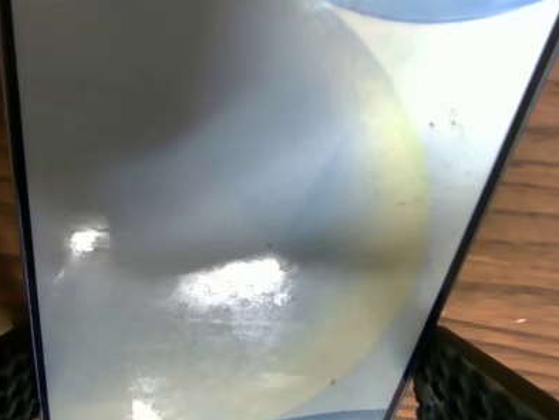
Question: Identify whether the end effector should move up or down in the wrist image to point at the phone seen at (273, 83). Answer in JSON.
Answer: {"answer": "up"}

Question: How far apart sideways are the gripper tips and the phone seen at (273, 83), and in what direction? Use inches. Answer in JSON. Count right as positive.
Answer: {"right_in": 0.4}

